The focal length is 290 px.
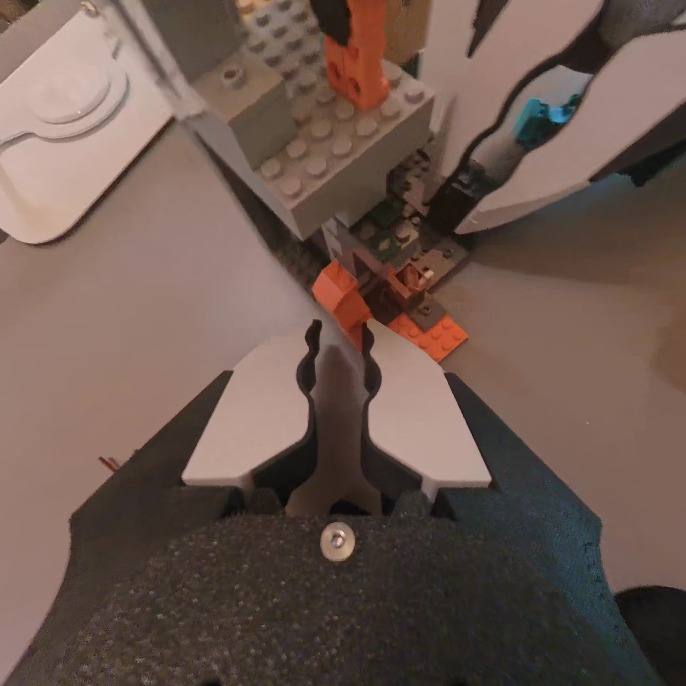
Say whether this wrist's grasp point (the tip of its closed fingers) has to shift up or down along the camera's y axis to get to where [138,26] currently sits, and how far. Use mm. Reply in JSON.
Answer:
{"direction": "up", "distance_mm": 57}

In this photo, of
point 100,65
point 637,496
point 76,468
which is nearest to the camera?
point 637,496

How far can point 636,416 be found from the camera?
0.135 metres

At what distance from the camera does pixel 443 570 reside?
0.046 m

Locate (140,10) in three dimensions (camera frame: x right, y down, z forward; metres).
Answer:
(-0.040, -0.065, 0.057)

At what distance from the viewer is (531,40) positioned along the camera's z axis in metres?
0.104

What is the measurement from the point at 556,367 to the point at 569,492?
10.3 centimetres

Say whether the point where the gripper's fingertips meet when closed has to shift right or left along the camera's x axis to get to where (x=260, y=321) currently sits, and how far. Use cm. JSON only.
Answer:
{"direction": "left", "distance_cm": 4.7}

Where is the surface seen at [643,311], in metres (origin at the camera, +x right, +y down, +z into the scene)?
(0.154, -0.016, 0.147)

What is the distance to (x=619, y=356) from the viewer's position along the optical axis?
0.469 feet

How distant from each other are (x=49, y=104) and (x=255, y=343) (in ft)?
0.835

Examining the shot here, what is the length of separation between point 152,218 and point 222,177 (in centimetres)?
10.7

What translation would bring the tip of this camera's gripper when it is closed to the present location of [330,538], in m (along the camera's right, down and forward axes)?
(-0.001, 0.044, -0.093)

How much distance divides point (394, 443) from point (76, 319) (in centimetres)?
21.4

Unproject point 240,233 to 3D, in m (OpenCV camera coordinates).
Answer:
(-0.066, -0.070, 0.185)

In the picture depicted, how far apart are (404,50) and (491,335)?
123 millimetres

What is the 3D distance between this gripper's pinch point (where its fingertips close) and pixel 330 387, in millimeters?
35

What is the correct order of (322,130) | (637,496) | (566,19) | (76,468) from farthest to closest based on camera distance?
(76,468) → (637,496) → (566,19) → (322,130)

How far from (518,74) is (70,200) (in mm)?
274

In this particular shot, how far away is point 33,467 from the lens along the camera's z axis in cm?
15.8

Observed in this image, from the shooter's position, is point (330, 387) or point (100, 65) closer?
point (330, 387)

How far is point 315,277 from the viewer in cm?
15.5

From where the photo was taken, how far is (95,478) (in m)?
0.154

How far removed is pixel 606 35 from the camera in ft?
0.363

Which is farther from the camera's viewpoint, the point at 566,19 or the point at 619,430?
the point at 619,430

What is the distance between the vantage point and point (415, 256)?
6.33 inches

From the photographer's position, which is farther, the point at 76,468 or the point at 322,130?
the point at 76,468
